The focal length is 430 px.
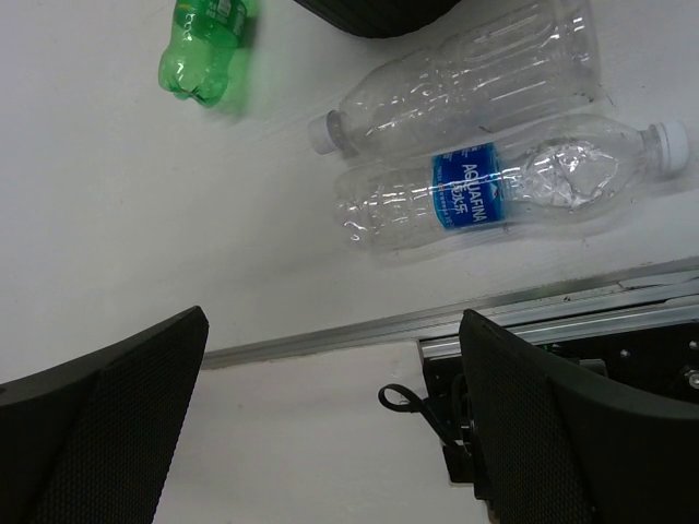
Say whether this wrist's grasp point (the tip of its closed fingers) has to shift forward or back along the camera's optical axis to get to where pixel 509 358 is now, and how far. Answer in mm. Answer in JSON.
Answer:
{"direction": "back", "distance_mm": 49}

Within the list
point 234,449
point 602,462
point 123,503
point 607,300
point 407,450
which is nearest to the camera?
point 602,462

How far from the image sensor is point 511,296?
335 mm

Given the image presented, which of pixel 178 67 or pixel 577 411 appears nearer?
pixel 577 411

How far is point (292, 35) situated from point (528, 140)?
0.236 meters

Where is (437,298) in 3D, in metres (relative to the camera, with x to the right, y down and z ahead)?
(0.074, 0.025, 0.360)

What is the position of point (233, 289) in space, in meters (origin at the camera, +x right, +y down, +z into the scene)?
(-0.125, 0.023, 0.458)

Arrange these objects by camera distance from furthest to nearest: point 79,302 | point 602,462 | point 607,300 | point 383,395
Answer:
1. point 79,302
2. point 383,395
3. point 607,300
4. point 602,462

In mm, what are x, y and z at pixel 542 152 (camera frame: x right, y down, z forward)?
(141, -86, 312)

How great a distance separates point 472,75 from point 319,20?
0.153 metres

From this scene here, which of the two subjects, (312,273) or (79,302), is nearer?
(312,273)

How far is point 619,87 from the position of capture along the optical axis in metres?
0.287

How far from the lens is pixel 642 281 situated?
296 mm

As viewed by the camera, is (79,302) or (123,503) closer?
(123,503)

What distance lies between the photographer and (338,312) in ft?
1.326

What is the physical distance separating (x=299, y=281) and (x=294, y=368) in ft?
0.291

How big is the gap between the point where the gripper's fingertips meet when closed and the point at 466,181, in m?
0.175

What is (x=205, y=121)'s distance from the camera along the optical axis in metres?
0.452

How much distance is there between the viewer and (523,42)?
0.305 meters

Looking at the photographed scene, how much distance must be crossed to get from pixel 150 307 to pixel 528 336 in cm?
42.7

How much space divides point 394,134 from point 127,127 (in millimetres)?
342

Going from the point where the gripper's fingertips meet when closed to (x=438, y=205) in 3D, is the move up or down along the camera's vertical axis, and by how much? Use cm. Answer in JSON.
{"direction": "up", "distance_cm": 6.0}

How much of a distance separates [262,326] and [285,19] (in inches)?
11.80

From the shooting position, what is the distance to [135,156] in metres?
0.506

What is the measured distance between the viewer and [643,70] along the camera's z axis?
0.281m

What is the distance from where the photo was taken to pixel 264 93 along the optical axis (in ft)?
1.363

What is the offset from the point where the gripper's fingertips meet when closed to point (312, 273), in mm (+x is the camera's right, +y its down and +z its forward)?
(-29, -12, 263)
